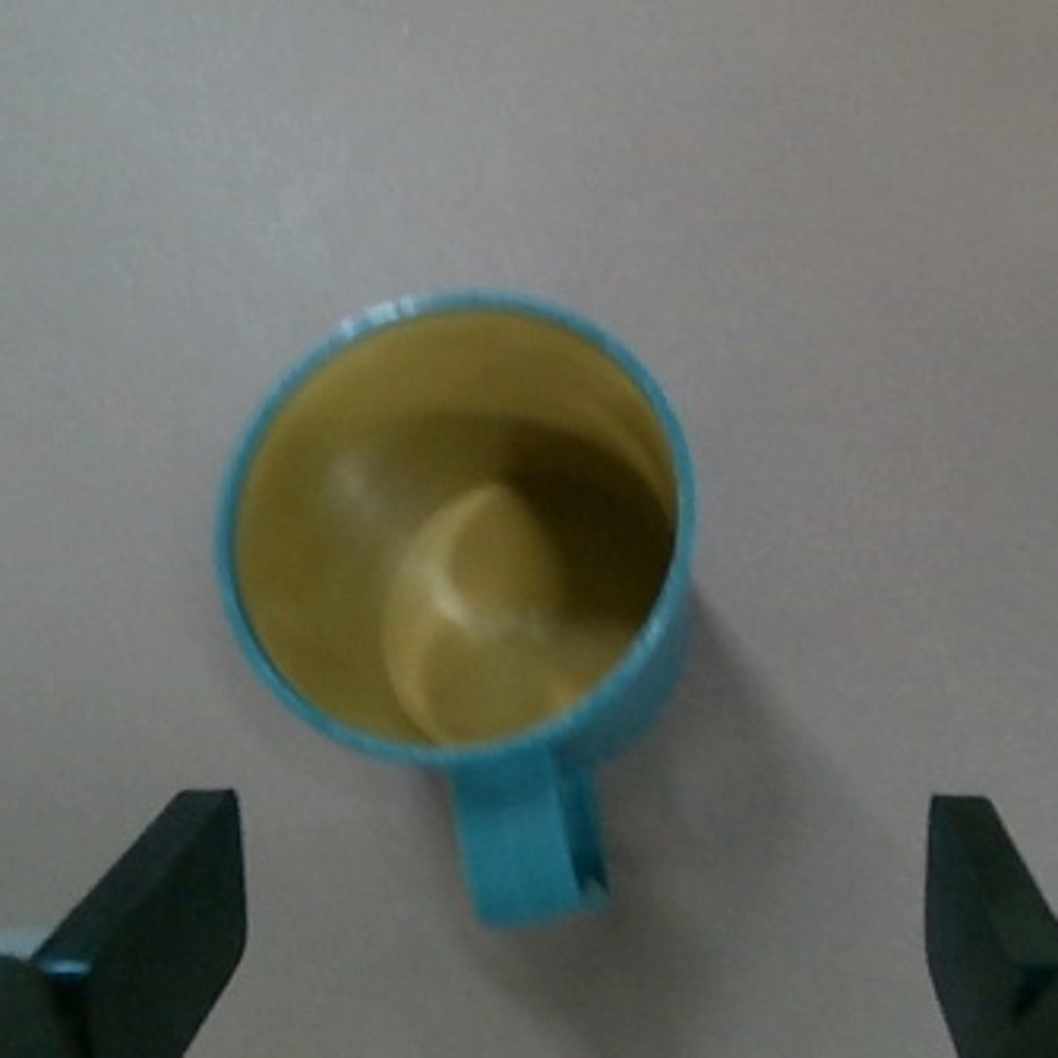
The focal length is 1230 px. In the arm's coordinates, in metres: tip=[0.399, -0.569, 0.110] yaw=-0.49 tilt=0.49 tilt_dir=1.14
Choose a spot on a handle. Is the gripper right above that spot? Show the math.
Handle: pixel (529, 813)
Going straight down, the gripper lands at: (637, 892)
Gap right in the picture ≈ -0.012 m
Gap up in the picture ≈ 0.010 m
Picture right, in the arm's axes = (cos(yaw), sin(yaw)) = (cos(-0.49), sin(-0.49)) = (0.882, -0.471)
Picture up, in the arm's axes = (-sin(yaw), cos(yaw)) = (0.471, 0.882)
Move = gap right × picture right + gap up × picture up = -0.012 × (0.882, -0.471) + 0.010 × (0.471, 0.882) = (-0.006, 0.014) m
Goal = tip + move = (0.399, -0.569) + (-0.006, 0.014) = (0.393, -0.555) m
Distance to move = √((-0.006)² + 0.014²) = 0.015 m
Lined up (within 0.02 m)? 0.015 < 0.02, so yes
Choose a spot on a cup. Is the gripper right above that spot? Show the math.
Cup: pixel (456, 497)
Going straight down, the gripper lands at: (637, 892)
Gap right in the picture ≈ -0.043 m
Gap up in the picture ≈ 0.091 m
Picture right, in the arm's axes = (cos(yaw), sin(yaw)) = (cos(-0.49), sin(-0.49)) = (0.882, -0.471)
Picture up, in the arm's axes = (-sin(yaw), cos(yaw)) = (0.471, 0.882)
Move = gap right × picture right + gap up × picture up = -0.043 × (0.882, -0.471) + 0.091 × (0.471, 0.882) = (0.005, 0.101) m
Goal = tip + move = (0.399, -0.569) + (0.005, 0.101) = (0.404, -0.468) m
Distance to move = √(0.005² + 0.101²) = 0.101 m
Lined up (within 0.02 m)? 0.101 ≥ 0.02, so no
